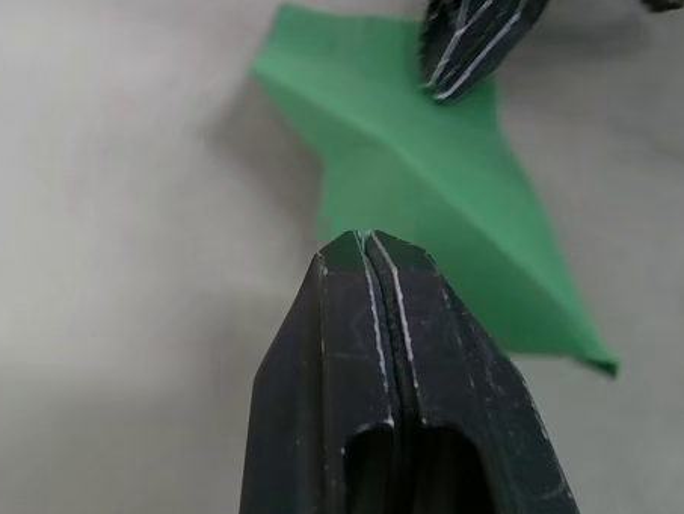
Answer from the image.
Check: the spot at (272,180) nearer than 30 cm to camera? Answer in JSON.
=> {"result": true}
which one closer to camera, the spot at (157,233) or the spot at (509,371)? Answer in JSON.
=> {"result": "spot at (509,371)"}
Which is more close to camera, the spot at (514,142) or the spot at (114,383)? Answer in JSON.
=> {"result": "spot at (114,383)"}
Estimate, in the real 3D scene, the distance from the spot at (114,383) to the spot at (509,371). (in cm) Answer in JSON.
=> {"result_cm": 9.7}
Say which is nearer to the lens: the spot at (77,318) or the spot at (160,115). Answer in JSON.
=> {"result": "spot at (77,318)"}
